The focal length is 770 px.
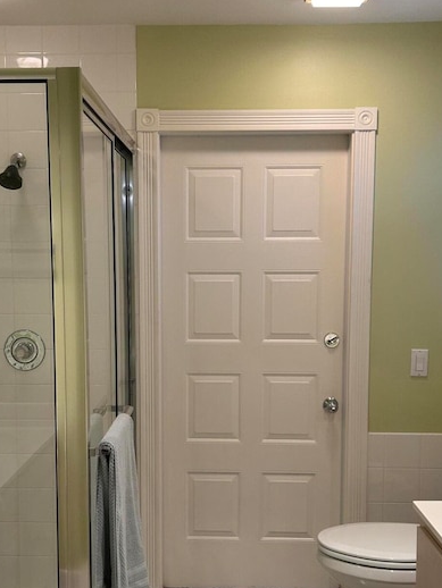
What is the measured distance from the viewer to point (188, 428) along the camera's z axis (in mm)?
3375

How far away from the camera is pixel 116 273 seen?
2.76m

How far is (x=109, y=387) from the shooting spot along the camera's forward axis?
2.58 metres

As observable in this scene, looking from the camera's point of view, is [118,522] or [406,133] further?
[406,133]

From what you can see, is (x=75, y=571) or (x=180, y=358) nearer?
(x=75, y=571)

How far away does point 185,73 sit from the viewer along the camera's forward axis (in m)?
3.20

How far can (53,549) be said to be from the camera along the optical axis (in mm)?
2101

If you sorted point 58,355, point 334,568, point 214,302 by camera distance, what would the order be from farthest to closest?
1. point 214,302
2. point 334,568
3. point 58,355

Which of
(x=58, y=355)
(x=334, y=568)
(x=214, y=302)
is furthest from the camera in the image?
(x=214, y=302)

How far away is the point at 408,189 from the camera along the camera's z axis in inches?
127

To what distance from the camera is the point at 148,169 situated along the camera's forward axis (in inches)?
127

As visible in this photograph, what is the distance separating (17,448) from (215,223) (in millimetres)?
1437

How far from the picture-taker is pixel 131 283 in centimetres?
314

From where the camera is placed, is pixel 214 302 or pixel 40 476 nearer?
pixel 40 476

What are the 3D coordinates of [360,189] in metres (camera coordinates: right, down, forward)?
(0.57, -0.43, 3.20)

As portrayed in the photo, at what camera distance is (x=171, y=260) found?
3.33 meters

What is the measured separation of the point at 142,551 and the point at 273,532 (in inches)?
42.1

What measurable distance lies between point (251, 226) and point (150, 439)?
1.01m

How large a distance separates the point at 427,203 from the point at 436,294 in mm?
375

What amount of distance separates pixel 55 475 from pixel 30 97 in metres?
1.02

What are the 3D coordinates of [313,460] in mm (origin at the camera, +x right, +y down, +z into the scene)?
(404, 732, 3370)

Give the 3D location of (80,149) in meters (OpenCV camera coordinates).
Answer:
(-0.37, -0.38, 2.01)

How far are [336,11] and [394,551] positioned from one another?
203 cm
